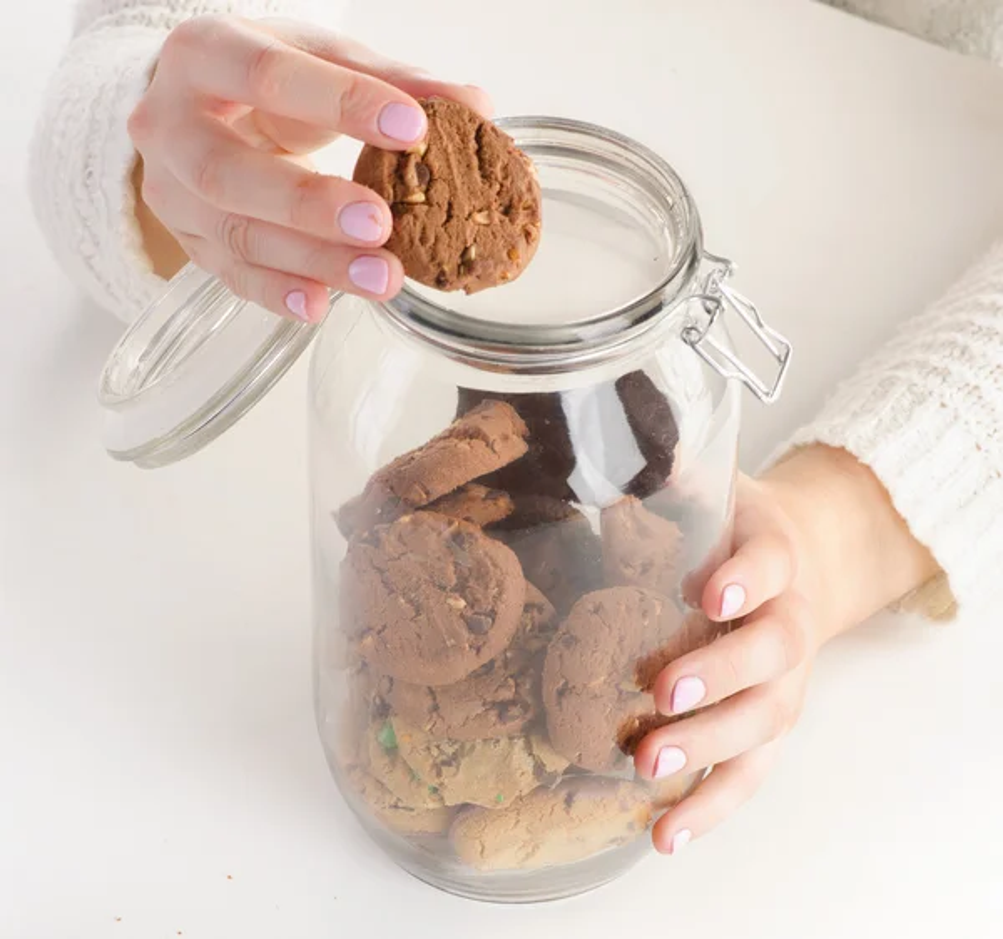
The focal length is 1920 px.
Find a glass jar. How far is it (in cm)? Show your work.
Position in the image: (495, 513)
Edges: (482, 894), (502, 126)
Span in pixels = sqrt((502 - 482)^2 + (894 - 126)^2) = 768 px
Actual span: about 22.0 cm
Depth = focal length * actual span / span in pixels = 1920 * 22.0 / 768 = 55.0 cm
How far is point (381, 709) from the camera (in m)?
0.558
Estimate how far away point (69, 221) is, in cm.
75.4
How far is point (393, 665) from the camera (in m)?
0.543
